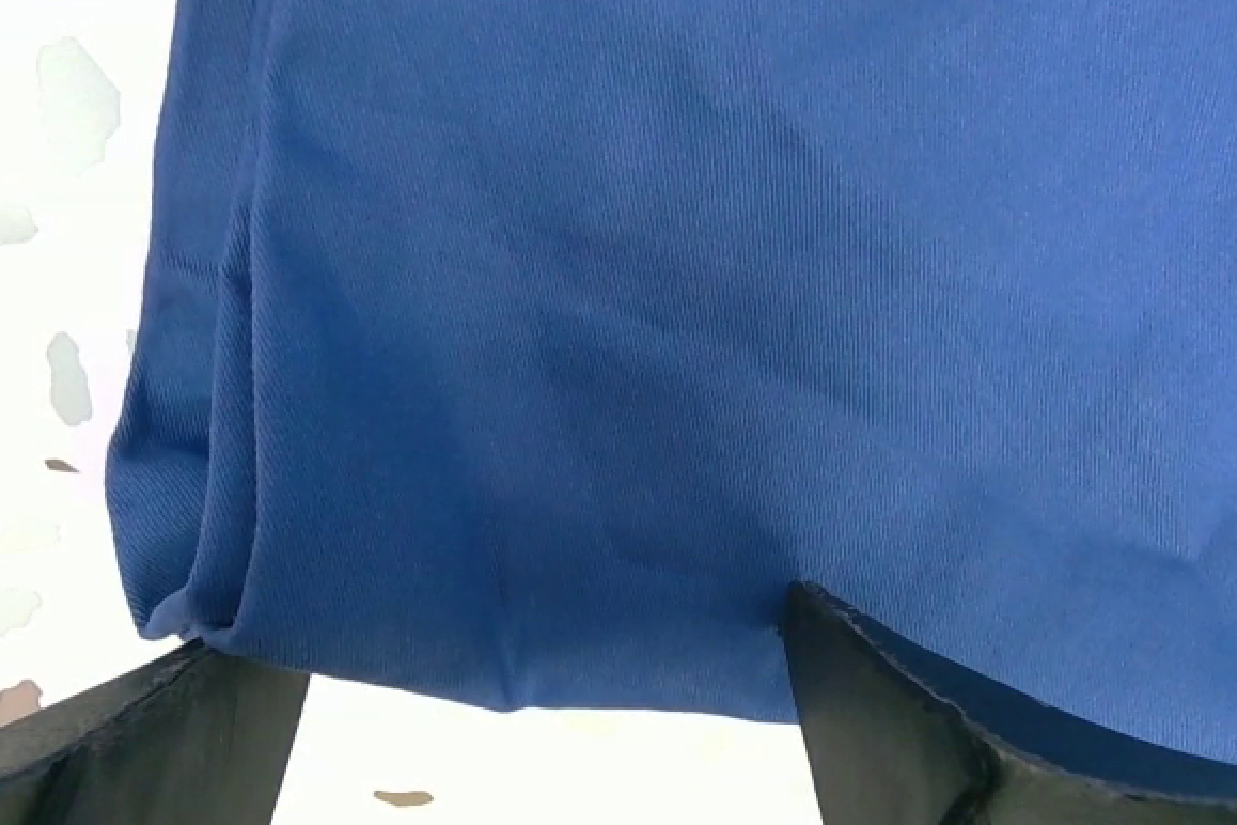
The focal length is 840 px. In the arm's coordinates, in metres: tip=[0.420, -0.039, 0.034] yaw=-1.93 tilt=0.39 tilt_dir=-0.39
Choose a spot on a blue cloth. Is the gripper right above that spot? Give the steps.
Blue cloth: pixel (614, 289)
Where the gripper would land: (551, 579)
Offset right in the picture ~ 0.010 m
Offset up in the picture ~ 0.052 m
Picture right, in the arm's axes = (cos(yaw), sin(yaw)) = (cos(-1.93), sin(-1.93)) = (-0.352, -0.936)
Picture up, in the arm's axes = (-sin(yaw), cos(yaw)) = (0.936, -0.352)
Move = offset right * picture right + offset up * picture up = 0.010 * (-0.352, -0.936) + 0.052 * (0.936, -0.352) = (0.045, -0.028) m
Target = tip + move = (0.420, -0.039) + (0.045, -0.028) = (0.465, -0.067) m
Length of the move = sqrt(0.045**2 + (-0.028)**2) = 0.053 m
Lined up (within 0.02 m)? 0.053 >= 0.02, so no
